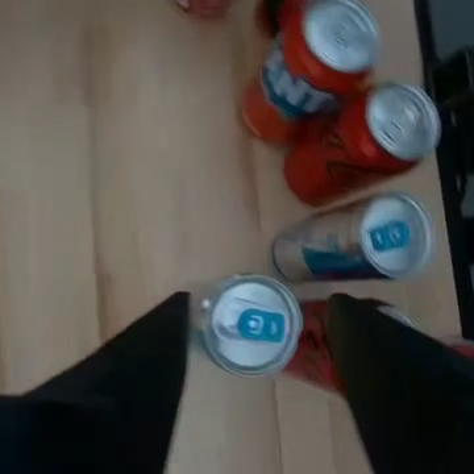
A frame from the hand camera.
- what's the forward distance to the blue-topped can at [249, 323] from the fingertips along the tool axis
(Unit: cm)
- Ignoring sideways offset, the blue-topped can at [249, 323] is ahead of the fingertips along the gripper's pointing direction by 9.3 centimetres.
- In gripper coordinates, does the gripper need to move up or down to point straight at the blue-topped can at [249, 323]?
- In gripper coordinates, pointing straight at the blue-topped can at [249, 323] requires the gripper to move down.
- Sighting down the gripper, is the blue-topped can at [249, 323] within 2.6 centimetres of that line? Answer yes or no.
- No
